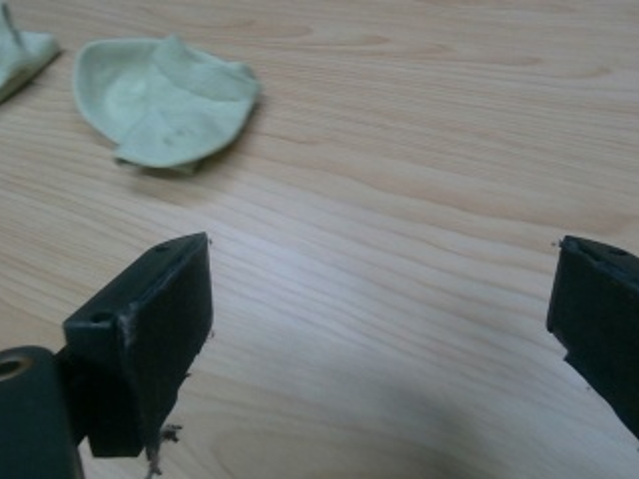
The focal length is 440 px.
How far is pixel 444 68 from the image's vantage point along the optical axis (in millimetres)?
230

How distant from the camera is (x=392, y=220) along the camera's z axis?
0.568ft

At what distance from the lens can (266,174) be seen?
0.647 ft

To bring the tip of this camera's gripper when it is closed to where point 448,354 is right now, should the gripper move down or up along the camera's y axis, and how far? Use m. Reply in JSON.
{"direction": "down", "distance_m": 0.031}

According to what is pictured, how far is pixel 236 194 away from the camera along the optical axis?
0.631ft

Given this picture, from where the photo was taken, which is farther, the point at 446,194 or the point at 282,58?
the point at 282,58

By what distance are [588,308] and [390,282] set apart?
0.263 feet

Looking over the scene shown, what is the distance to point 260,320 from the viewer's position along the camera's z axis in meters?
0.154

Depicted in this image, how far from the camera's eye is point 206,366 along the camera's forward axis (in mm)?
146

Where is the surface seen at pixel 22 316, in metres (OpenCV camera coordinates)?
(-0.112, 0.029, 0.168)

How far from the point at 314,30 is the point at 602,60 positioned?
0.163 m

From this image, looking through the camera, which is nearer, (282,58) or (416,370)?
(416,370)

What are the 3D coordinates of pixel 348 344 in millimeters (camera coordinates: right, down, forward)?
(10, 35, 144)

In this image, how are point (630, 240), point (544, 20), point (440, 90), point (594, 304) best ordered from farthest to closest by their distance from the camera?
1. point (544, 20)
2. point (440, 90)
3. point (630, 240)
4. point (594, 304)

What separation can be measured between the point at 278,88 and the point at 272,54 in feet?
0.115

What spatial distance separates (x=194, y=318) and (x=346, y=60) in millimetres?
199

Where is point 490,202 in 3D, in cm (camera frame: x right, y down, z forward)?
(6.9, -1.5, 17.3)

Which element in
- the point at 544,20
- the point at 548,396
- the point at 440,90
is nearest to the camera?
the point at 548,396

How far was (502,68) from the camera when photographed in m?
0.225

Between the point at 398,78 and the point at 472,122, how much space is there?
0.165 ft

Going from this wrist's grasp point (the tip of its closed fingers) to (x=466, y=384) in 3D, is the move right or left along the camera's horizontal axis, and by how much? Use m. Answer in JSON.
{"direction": "right", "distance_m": 0.032}

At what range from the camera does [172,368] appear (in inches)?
3.10

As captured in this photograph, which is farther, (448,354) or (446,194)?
(446,194)

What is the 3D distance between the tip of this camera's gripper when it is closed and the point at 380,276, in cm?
4.8

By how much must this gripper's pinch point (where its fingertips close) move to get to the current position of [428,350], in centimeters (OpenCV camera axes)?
(2.2, 3.0, 2.8)

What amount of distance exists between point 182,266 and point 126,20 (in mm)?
296

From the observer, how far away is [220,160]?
0.207 m
